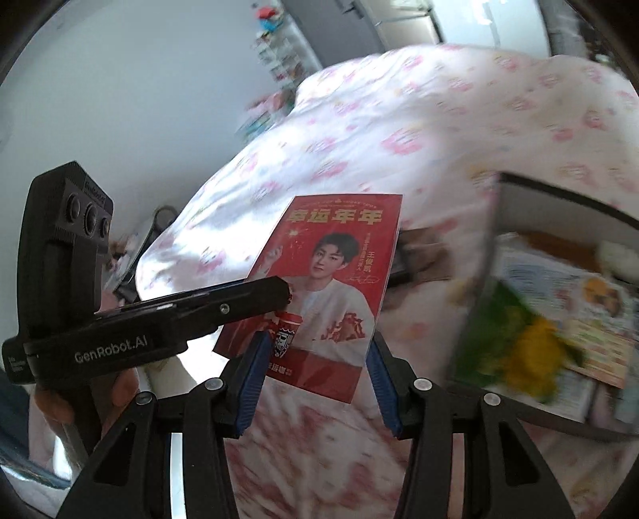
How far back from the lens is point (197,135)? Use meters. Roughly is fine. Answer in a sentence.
In this image, the depth of point (197,135) is roughly 1.71 m.
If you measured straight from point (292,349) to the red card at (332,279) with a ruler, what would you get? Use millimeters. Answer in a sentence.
Taking depth into account, point (292,349) and the red card at (332,279) are 42 mm apart.
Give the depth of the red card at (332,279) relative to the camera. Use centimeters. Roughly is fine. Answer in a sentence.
The red card at (332,279) sits 13 cm from the camera.
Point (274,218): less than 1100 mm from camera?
yes
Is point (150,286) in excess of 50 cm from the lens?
yes
